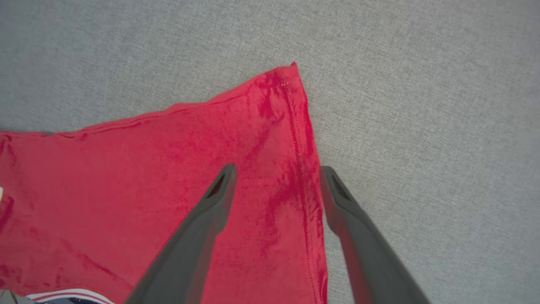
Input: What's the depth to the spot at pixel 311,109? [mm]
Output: about 168 millimetres
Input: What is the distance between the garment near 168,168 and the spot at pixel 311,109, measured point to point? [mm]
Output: about 129 millimetres
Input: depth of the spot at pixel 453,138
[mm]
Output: about 168 millimetres
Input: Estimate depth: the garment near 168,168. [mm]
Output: about 175 millimetres
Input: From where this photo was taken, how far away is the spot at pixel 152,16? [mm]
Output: about 166 millimetres
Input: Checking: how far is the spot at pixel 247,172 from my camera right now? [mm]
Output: about 172 millimetres
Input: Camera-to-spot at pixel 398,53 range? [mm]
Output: about 165 millimetres
